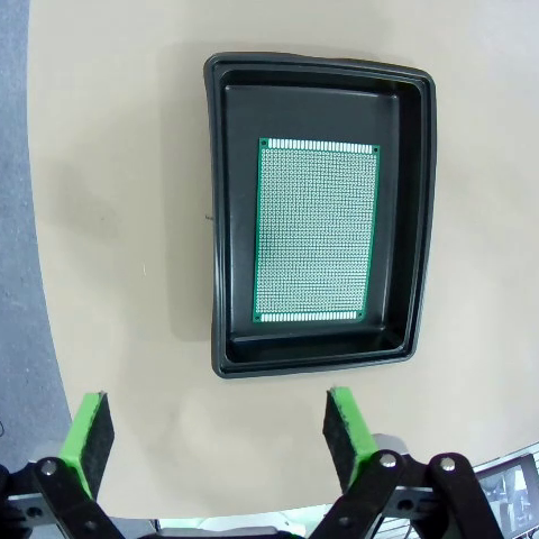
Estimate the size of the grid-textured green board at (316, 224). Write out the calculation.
True size ≈ 11.9 cm
Endpoints: (313, 320), (319, 140)
Apparent size = √((319 - 313)² + (320 - 140)²) = 180 px
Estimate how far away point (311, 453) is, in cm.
31.4
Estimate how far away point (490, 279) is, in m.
0.276
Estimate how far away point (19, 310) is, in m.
1.155
